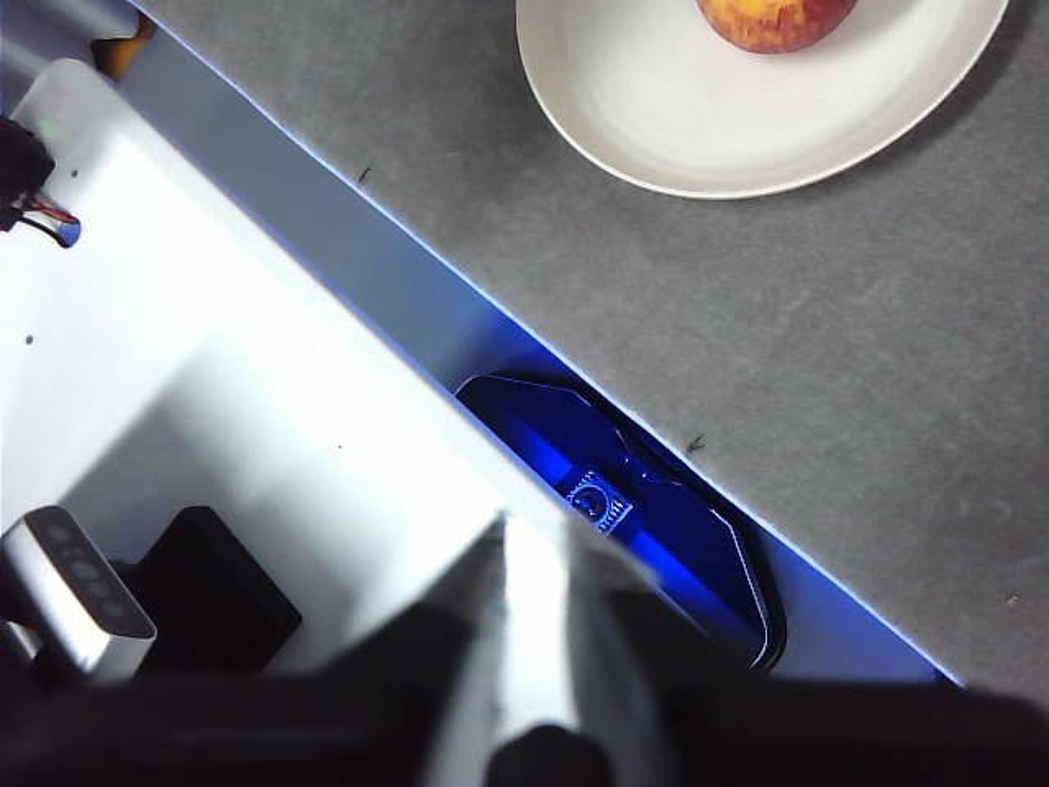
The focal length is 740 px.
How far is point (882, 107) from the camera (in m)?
0.298
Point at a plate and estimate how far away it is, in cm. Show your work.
Location: (720, 115)
Edge pixels: (536, 100), (944, 100)
Size in pixels = 944 - 536 = 408 px
Real size ≈ 16.5 cm
Distance = focal length · real size / size in pixels = 740 · 16.5 / 408 = 29.9 cm
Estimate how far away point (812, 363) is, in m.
0.304
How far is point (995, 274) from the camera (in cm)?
28.5
